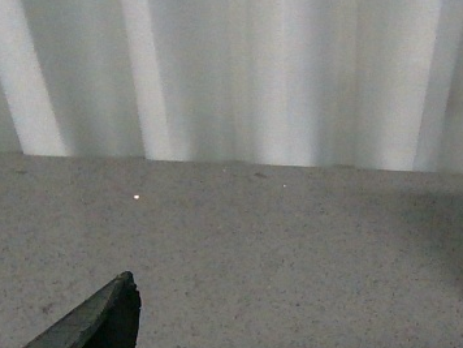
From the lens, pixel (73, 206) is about 589 millimetres away.
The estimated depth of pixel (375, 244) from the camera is 500 millimetres.
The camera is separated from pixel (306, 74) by 586 millimetres.
